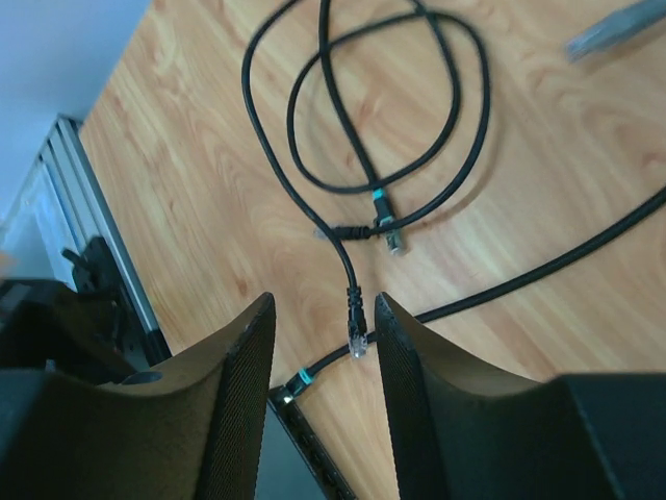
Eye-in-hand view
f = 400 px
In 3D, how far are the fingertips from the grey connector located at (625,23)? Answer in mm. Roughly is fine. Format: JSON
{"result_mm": 198}

